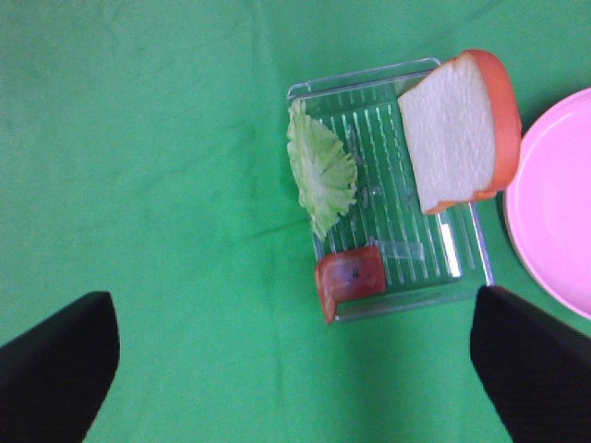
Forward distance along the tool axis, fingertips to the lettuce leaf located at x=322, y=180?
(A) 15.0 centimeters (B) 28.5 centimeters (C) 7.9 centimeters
(B)

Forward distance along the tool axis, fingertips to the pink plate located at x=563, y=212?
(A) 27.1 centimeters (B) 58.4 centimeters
(A)

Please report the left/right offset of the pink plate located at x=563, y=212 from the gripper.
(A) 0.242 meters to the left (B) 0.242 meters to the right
(B)

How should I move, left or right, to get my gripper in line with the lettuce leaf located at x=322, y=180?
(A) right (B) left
(A)

